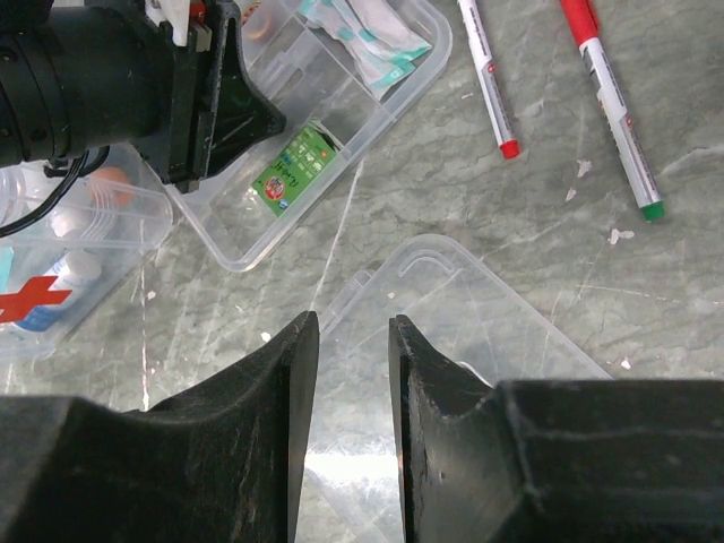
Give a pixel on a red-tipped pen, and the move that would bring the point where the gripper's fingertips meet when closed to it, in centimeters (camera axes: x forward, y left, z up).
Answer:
(489, 79), offset (10.1, -7.0, 12.4)

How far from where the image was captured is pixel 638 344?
0.752 feet

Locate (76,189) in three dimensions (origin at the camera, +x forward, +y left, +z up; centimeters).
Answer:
(26.9, 18.0, 4.8)

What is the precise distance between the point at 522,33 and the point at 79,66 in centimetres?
22.4

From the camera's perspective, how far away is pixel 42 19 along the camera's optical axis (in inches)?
6.65

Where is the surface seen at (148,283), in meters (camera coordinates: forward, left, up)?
(0.354, 0.178, -0.012)

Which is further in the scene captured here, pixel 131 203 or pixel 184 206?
pixel 184 206

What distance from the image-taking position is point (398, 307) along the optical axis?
277 mm

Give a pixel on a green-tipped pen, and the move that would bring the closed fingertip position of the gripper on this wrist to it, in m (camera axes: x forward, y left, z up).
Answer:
[617,108], offset (0.077, -0.130, 0.099)

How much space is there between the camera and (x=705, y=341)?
21.9 cm

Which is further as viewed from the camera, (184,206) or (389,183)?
(184,206)

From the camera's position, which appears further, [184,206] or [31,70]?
[184,206]

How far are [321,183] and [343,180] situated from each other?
1.9cm

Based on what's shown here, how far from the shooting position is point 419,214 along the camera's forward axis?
274 mm

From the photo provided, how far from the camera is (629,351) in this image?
0.756 ft

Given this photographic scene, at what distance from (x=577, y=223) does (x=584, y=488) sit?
23.6 cm

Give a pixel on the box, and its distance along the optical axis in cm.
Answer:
(226,232), 32.7 cm

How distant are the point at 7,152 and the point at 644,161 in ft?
0.924

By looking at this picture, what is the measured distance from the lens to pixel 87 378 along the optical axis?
1.241 ft

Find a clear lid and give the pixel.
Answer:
(475, 306)

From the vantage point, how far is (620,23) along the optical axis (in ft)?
0.771
